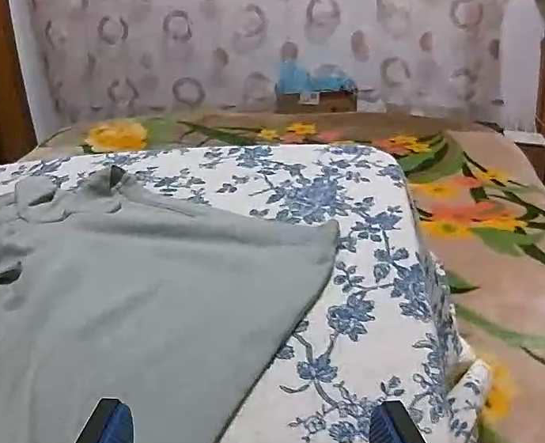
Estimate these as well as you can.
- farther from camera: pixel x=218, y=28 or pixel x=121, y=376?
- pixel x=218, y=28
